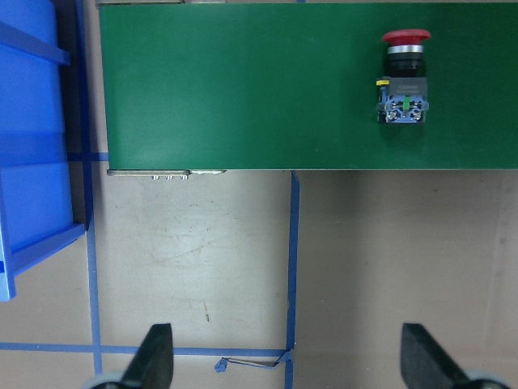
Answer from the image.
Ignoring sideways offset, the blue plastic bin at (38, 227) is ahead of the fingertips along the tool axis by 8.2 in.
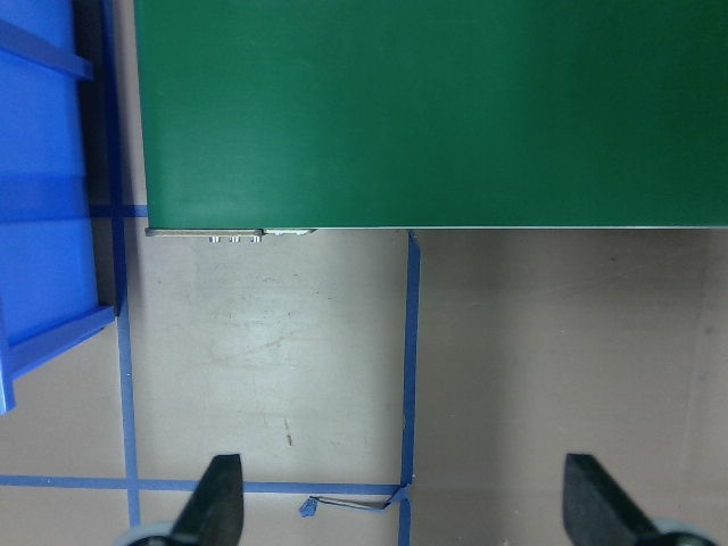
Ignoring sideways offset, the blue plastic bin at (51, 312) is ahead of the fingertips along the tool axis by 8.1 in.
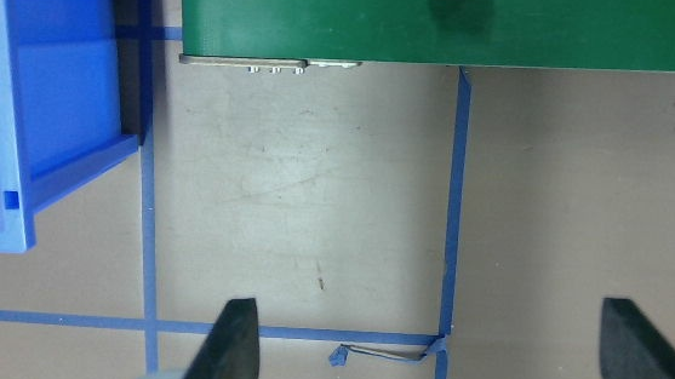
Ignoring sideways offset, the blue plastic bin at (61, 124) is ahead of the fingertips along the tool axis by 7.4 in.
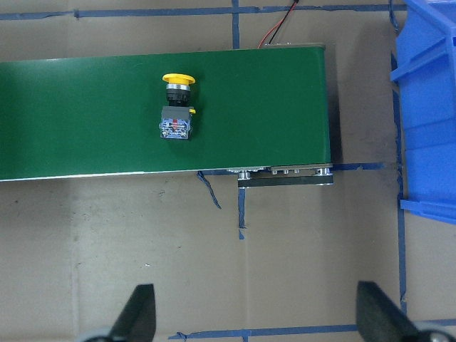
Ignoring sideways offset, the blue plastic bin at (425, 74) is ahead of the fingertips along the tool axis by 11.1 in.
